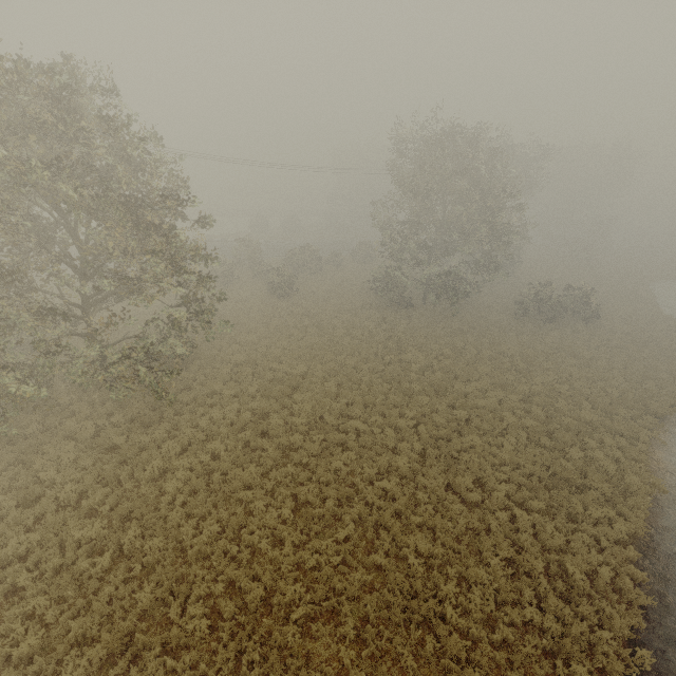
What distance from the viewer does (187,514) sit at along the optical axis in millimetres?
11961

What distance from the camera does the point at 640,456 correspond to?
15695 millimetres

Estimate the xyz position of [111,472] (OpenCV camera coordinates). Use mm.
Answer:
(-8531, 5071, 12727)

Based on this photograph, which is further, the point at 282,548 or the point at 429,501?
the point at 429,501

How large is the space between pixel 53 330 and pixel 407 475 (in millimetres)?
15050

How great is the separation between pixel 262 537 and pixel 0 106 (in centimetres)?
1566

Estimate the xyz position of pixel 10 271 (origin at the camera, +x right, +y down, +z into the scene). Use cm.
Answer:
(-1132, -228, 1166)

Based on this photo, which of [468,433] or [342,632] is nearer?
[342,632]

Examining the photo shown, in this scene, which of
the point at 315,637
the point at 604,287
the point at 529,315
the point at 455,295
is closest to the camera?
the point at 315,637

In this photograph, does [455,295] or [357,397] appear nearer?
[357,397]

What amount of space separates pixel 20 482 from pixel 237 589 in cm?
926

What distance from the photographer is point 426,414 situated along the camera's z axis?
55.4ft

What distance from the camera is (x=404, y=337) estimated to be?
2455 cm

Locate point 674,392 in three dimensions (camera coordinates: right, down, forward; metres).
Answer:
(20.81, 3.36, 20.91)

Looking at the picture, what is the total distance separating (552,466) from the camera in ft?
48.7

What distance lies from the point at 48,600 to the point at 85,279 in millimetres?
11548

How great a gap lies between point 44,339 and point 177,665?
36.6 ft

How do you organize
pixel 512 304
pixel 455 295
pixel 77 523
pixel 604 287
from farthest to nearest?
pixel 604 287, pixel 512 304, pixel 455 295, pixel 77 523

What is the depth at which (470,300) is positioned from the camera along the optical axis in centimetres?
3344

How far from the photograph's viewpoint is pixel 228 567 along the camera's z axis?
10.3 m

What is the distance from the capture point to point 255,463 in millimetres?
13398
